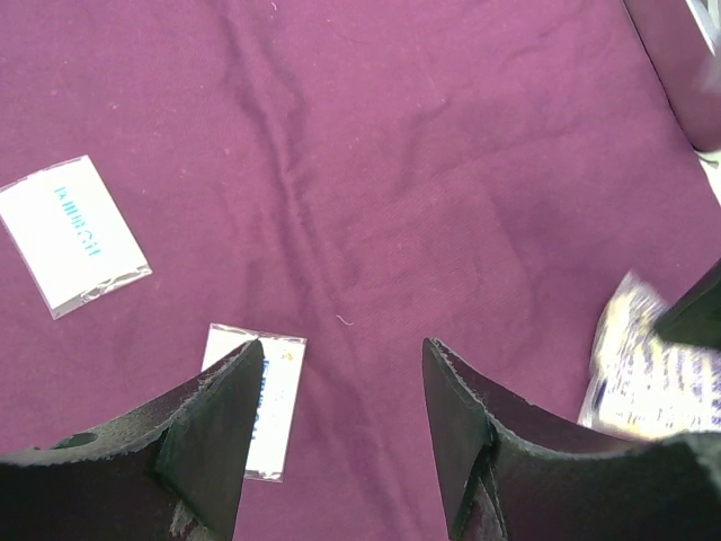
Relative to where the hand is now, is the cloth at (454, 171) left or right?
Right!

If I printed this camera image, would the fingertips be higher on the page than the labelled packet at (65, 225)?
No.

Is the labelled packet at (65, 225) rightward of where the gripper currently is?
No.

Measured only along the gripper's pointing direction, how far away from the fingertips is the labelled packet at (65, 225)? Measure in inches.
I'd say 3 inches.

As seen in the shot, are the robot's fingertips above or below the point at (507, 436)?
In the shot, the robot's fingertips are above the point at (507, 436).

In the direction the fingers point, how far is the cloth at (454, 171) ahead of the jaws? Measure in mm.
Something like 152 millimetres.

